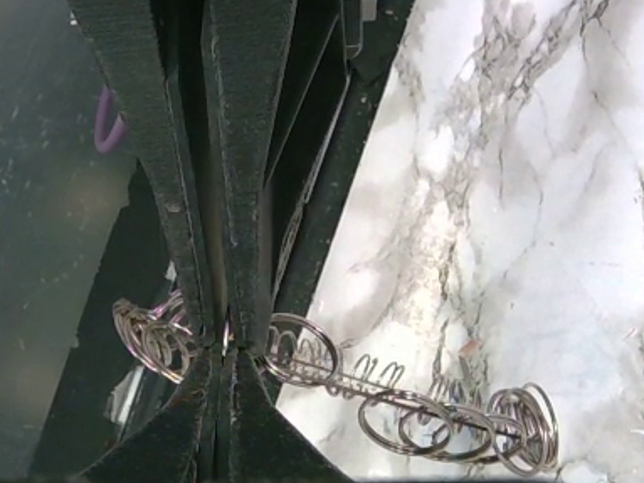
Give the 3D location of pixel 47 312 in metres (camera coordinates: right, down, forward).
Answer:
(-0.192, 0.049, 0.443)

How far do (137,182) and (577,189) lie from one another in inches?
10.69

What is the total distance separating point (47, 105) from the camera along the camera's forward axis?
1.619ft

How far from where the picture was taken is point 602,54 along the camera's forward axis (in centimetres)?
35.7

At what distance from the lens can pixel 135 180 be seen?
0.444 meters

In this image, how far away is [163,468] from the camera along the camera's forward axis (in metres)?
0.080

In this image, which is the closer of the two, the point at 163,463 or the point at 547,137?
the point at 163,463

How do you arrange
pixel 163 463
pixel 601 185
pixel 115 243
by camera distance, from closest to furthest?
pixel 163 463
pixel 601 185
pixel 115 243

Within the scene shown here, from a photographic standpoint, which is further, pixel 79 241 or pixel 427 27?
pixel 79 241

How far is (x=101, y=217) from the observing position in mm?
446

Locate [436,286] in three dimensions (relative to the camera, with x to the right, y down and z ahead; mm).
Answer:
(60, 24, 356)

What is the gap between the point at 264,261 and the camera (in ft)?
0.459

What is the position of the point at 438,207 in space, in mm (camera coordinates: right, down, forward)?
(62, -18, 367)

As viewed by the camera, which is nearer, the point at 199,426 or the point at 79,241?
the point at 199,426

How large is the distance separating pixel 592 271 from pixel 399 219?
10.1 cm

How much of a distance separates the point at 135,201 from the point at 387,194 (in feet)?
0.569

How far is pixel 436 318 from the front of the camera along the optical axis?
352mm

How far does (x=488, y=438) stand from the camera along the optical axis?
1.063ft

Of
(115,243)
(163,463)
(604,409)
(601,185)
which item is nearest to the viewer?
(163,463)

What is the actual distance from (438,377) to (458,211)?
0.089 meters

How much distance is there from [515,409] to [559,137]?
0.140m

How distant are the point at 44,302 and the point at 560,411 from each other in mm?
335

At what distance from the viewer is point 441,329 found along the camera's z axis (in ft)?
1.148
